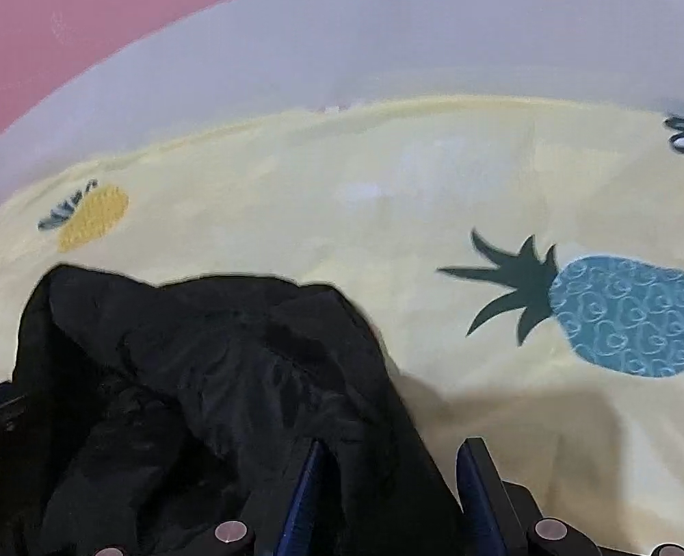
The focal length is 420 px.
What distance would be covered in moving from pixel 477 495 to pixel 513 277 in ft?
0.588

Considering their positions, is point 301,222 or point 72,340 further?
point 301,222

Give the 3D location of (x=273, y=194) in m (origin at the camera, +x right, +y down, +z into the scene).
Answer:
(-0.059, -0.071, 0.352)

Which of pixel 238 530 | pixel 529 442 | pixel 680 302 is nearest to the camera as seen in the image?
pixel 238 530

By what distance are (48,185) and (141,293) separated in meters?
0.502

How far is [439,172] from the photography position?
31.9 centimetres

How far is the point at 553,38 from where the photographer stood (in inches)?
12.22

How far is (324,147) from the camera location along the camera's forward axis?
376 mm

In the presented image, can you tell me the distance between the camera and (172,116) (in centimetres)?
46.4

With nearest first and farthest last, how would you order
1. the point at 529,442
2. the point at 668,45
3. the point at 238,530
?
the point at 238,530 → the point at 529,442 → the point at 668,45

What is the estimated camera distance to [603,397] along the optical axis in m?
0.176

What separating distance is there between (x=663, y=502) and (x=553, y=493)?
0.058 m

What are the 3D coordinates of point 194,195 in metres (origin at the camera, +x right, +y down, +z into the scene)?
(-0.143, -0.083, 0.391)

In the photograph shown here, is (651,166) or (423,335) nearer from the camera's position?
(423,335)

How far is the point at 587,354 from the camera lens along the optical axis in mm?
194

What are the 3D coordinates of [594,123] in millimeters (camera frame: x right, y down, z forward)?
(222, -151, 319)

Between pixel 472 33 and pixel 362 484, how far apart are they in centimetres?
38.0

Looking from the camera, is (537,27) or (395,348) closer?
(395,348)

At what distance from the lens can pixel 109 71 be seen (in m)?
0.425

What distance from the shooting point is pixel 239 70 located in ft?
1.344

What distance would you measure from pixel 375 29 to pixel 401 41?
0.027m

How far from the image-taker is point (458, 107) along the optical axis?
0.367m

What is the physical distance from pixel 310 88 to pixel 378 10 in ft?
0.363
